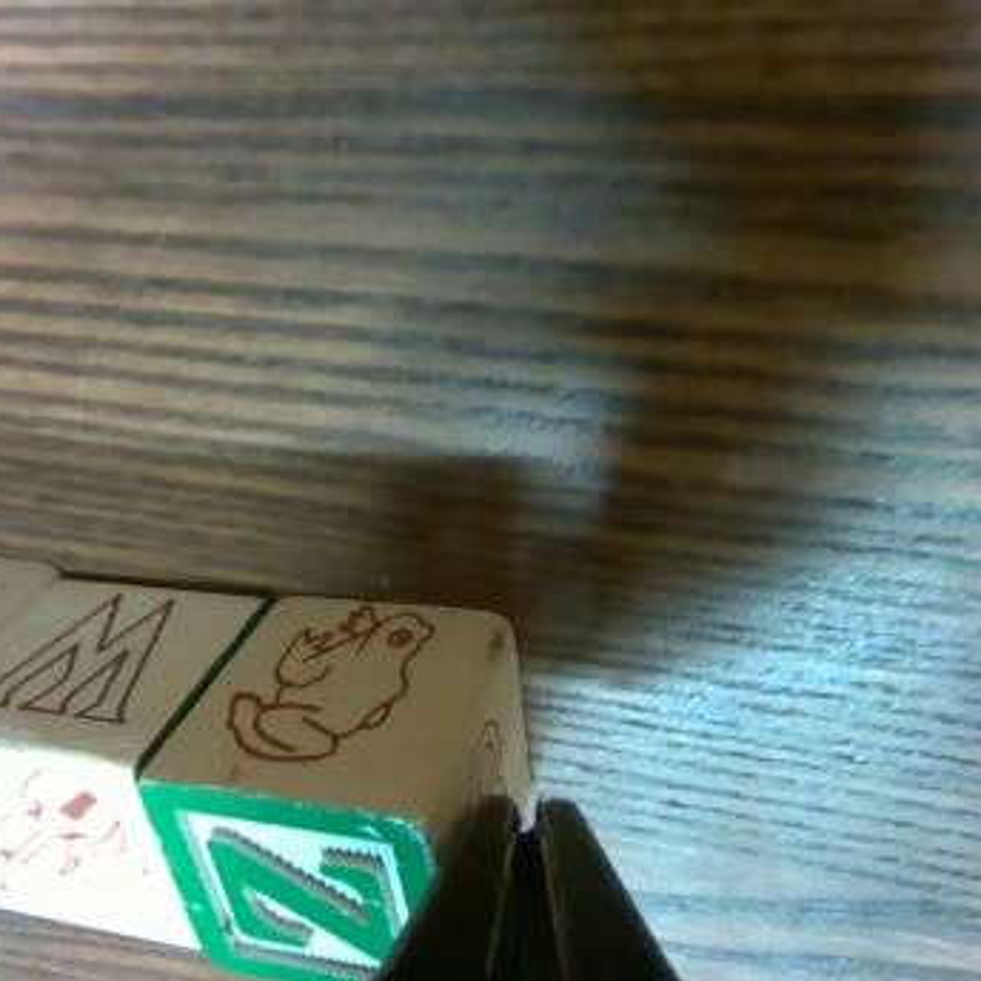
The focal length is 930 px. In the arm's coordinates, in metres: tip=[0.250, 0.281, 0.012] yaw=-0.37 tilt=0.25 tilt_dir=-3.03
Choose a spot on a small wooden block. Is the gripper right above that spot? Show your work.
Small wooden block: at (349, 737)
Going straight down, the gripper lands at: (559, 714)
Gap right in the picture ≈ -0.017 m
Gap up in the picture ≈ 0.013 m (as if seen from straight overhead; perspective puts the point's pixel below the landing spot)
Picture right, in the arm's axes = (cos(yaw), sin(yaw)) = (cos(-0.37), sin(-0.37)) = (0.932, -0.362)
Picture up, in the arm's axes = (-sin(yaw), cos(yaw)) = (0.362, 0.932)
Move = gap right × picture right + gap up × picture up = -0.017 × (0.932, -0.362) + 0.013 × (0.362, 0.932) = (-0.011, 0.018) m
Target = tip + move = (0.250, 0.281) + (-0.011, 0.018) = (0.239, 0.299) m
Length of the move = √((-0.011)² + 0.018²) = 0.021 m
Lined up (within 0.02 m)? 0.021 ≥ 0.02, so no
